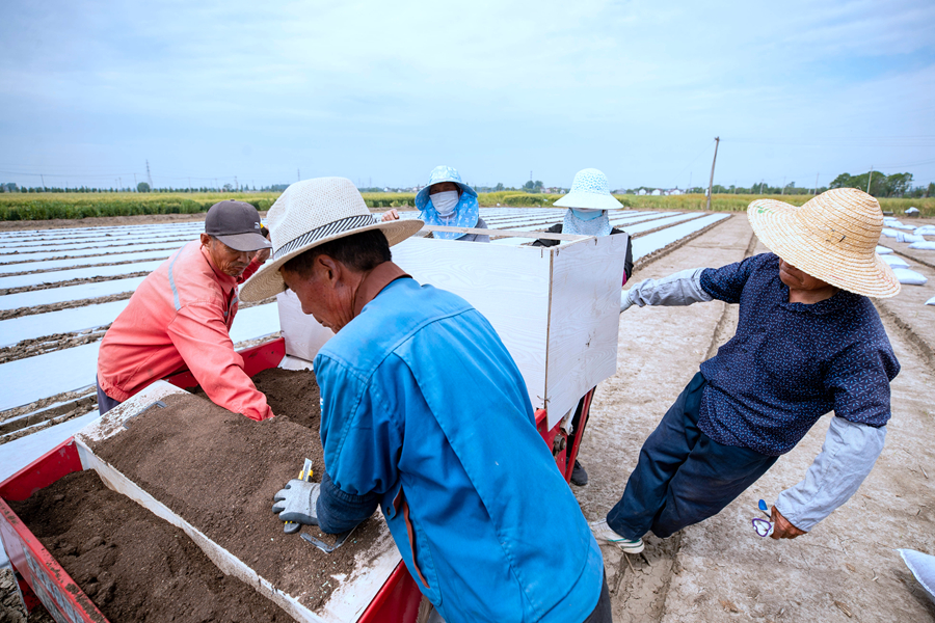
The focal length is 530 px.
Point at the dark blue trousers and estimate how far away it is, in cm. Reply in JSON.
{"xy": [684, 473], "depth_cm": 182.2}
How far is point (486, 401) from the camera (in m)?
0.973
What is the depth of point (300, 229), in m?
1.079
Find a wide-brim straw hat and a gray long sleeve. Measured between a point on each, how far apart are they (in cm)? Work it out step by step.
Wide-brim straw hat: pixel (315, 227), depth ≈ 107.2 cm
Gray long sleeve: pixel (833, 472), depth ≈ 143.5 cm
Offset in the image plane ≈ 144.6 cm
Depth offset = 143.5 - 107.2 = 36.3 cm
Total distance = sqrt(offset in the image plane^2 + depth offset^2) = sqrt(144.6^2 + 36.3^2) = 149.1 cm
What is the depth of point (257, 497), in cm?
133.8
